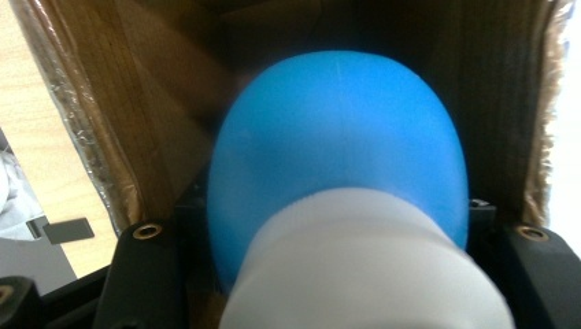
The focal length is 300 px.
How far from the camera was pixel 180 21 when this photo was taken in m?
0.12

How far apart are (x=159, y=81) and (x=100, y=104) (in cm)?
3.8

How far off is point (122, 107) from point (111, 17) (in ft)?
0.08

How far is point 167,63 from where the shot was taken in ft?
0.35

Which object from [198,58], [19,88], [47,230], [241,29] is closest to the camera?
[198,58]

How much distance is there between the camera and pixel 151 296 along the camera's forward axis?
0.208 ft

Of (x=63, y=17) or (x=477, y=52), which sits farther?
(x=477, y=52)

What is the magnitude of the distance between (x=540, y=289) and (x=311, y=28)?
187 millimetres

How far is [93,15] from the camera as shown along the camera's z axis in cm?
6.8

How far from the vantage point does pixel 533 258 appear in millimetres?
71

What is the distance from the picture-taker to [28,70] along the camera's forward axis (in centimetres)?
23.5

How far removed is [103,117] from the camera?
0.07 m

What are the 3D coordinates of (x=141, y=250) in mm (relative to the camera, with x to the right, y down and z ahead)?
(-38, 22, 75)

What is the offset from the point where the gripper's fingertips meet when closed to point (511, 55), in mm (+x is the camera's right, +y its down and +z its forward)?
(39, -31, -49)

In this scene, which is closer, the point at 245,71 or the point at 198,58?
the point at 198,58

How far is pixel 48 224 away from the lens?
286 mm

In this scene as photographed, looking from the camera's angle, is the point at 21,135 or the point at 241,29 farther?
the point at 21,135

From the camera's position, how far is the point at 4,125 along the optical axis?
25.2 cm

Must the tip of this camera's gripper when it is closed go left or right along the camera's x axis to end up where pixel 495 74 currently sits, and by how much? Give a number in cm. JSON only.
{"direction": "right", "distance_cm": 3.9}

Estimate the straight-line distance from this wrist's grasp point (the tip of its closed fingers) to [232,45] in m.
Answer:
0.14

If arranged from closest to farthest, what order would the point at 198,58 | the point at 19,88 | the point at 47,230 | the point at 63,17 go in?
1. the point at 63,17
2. the point at 198,58
3. the point at 19,88
4. the point at 47,230

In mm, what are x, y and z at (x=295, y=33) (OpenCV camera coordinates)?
(3, -90, 203)

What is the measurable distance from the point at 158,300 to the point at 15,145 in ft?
0.96

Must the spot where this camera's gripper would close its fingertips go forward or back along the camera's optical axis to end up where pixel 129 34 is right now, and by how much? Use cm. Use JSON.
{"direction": "back", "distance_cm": 2.9}

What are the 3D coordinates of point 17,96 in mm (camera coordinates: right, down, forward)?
(-225, -56, 243)

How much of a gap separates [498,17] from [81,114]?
3.85 inches

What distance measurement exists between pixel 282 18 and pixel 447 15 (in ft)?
0.45
